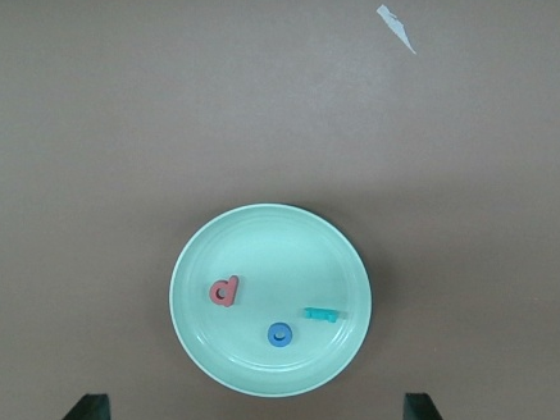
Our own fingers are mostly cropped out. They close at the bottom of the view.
Tell me whether the green plate seen at (x=292, y=263) sits left of the fingers.
=> no
Is the green plate seen at (x=292, y=263) beyond where the jaws end up after a 0.7 m advance along their pointing direction?
=> no
